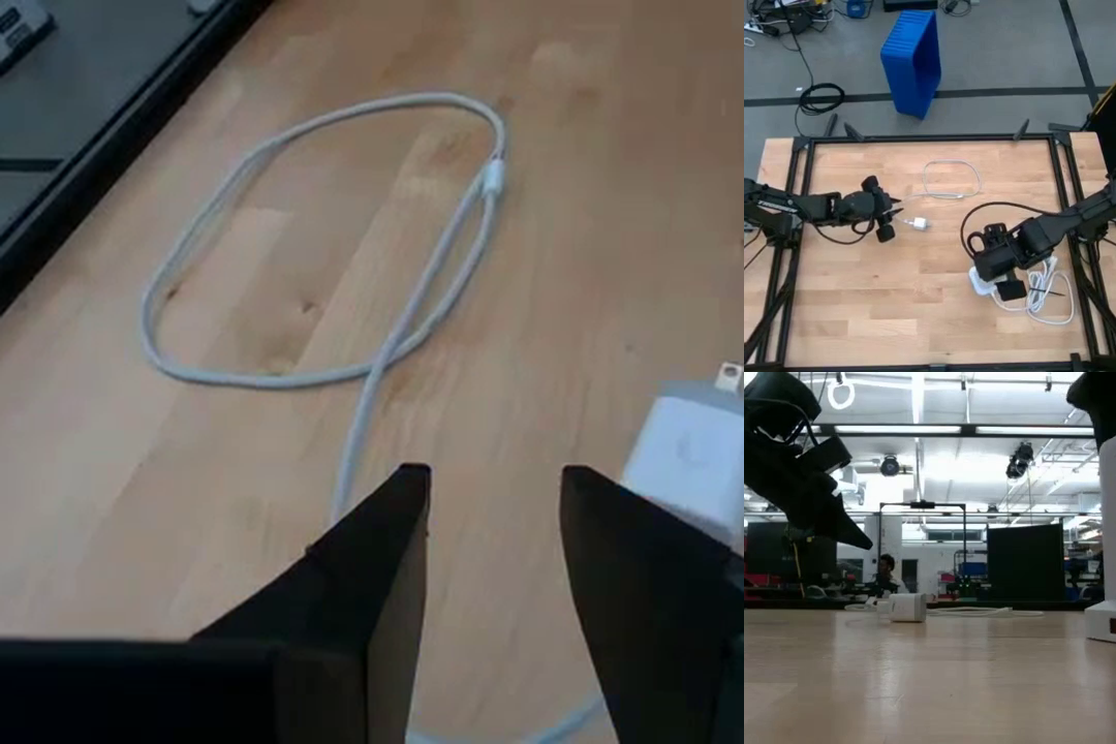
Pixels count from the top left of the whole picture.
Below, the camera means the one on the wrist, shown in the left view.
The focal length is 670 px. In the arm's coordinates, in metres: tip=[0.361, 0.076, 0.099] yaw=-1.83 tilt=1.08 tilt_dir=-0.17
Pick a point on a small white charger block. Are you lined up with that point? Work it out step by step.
Small white charger block: pixel (702, 455)
Spot straight below the gripper: (525, 680)
Offset right in the image ≈ 0.056 m
Offset up in the image ≈ 0.051 m
Image right, in the arm's axes = (cos(yaw), sin(yaw)) = (cos(-1.83), sin(-1.83)) = (-0.256, -0.967)
Image up, in the arm's axes = (-sin(yaw), cos(yaw)) = (0.967, -0.256)
Move = offset right × image right + offset up × image up = 0.056 × (-0.256, -0.967) + 0.051 × (0.967, -0.256) = (0.035, -0.067) m
Target = tip + move = (0.361, 0.076) + (0.035, -0.067) = (0.396, 0.009) m
Distance to move = √(0.035² + (-0.067)²) = 0.076 m
Lined up (within 0.02 m)? 0.076 ≥ 0.02, so no
